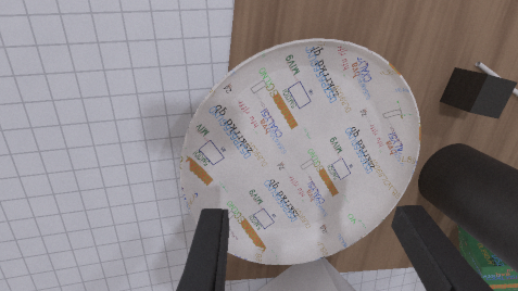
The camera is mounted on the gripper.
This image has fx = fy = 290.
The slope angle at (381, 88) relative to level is 34°.
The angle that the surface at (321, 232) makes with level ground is 33°.
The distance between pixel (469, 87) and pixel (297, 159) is 0.11 meters.
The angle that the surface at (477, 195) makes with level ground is 90°.
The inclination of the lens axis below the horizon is 62°.
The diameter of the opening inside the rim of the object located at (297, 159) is 0.14 meters.
